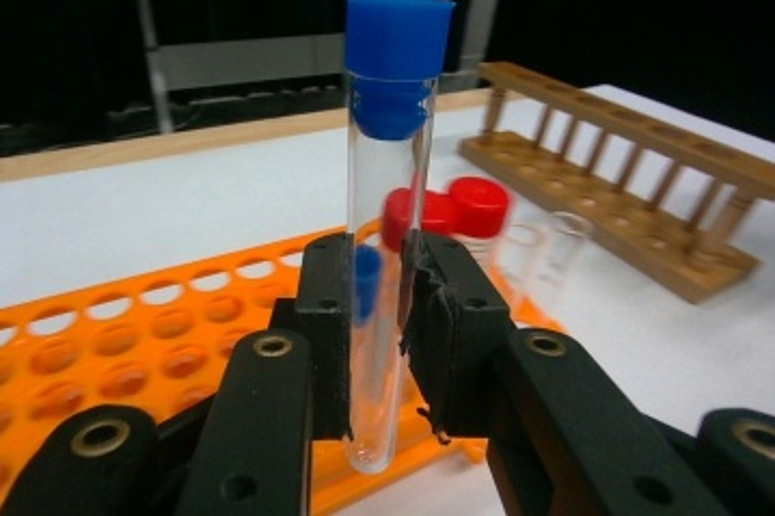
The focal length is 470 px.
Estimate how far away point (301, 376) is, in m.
0.064
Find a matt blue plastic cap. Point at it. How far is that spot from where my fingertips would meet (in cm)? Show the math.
Where the fingertips would meet: pixel (376, 289), depth: about 11.4 cm
Matt blue plastic cap: pixel (396, 24), depth: about 5.6 cm
Forward = object depth - fingertip depth = 5.6 - 11.4 = -5.8 cm
Right of the fingertips: about -0.2 cm
Down from the fingertips: about -3.5 cm
Total distance = sqrt(forward^2 + right^2 + down^2) = sqrt((-5.8)^2 + (-0.2)^2 + (-3.5)^2) = 6.8 cm
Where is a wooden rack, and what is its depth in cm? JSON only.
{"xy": [678, 251], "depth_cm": 32.0}
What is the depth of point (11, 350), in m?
0.182
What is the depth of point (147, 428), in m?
0.060
